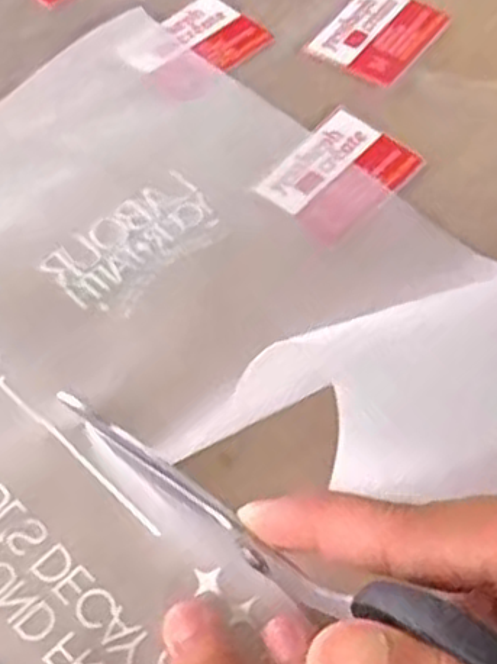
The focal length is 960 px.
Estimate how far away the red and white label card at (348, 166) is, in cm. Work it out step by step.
Edge pixels: (302, 224), (392, 138)
Actual span ≈ 4.4 cm
Span in the image = sqrt((392 - 302)^2 + (224 - 138)^2) = 124 px
Depth = focal length * actual span / span in the image = 960 * 4.4 / 124 = 34.1 cm
